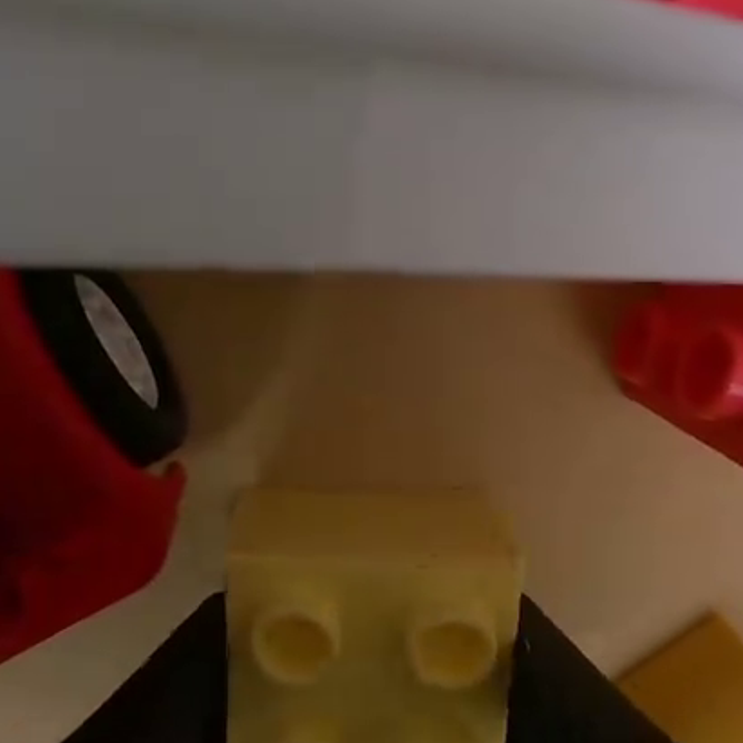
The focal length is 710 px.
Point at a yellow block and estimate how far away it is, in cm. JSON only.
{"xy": [375, 630], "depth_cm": 7.9}
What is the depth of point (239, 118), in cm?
4.1
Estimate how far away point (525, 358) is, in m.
0.091
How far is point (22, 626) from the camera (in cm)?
6.8
